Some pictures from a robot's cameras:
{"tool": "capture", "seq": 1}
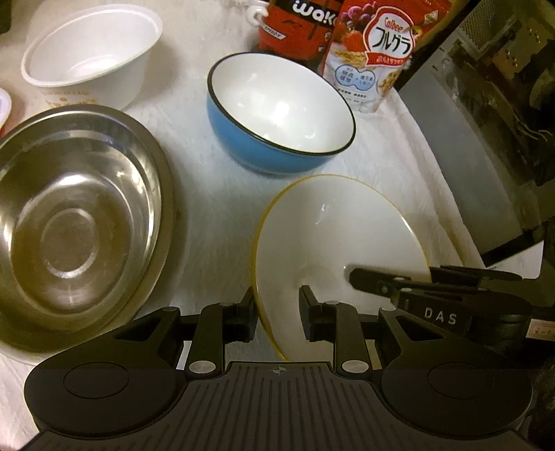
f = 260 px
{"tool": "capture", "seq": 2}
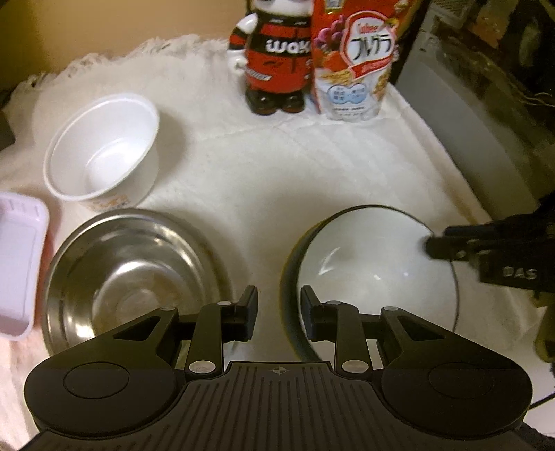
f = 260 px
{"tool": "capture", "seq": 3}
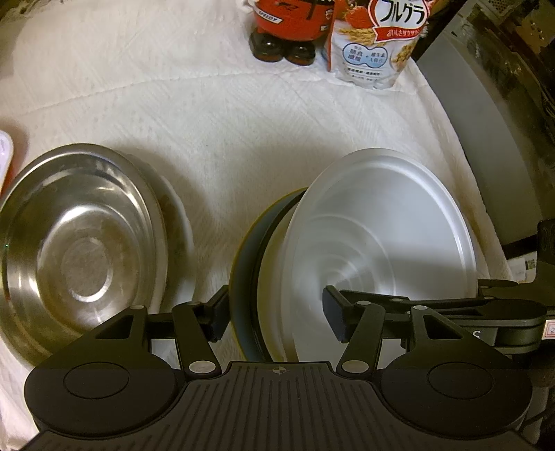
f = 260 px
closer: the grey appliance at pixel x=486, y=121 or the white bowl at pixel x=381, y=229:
white bowl
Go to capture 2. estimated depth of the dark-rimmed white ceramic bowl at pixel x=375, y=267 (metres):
0.208
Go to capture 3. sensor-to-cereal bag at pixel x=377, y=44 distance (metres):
0.240
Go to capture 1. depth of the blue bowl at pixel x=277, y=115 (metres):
0.274
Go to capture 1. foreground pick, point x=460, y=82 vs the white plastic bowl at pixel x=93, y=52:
white plastic bowl at pixel x=93, y=52
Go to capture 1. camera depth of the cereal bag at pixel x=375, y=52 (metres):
0.270
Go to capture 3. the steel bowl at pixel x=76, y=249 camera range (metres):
0.173
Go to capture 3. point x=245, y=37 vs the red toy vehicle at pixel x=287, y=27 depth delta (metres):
0.061
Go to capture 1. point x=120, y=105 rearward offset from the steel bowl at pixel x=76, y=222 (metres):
0.044
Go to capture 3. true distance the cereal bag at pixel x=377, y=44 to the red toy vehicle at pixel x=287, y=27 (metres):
0.110
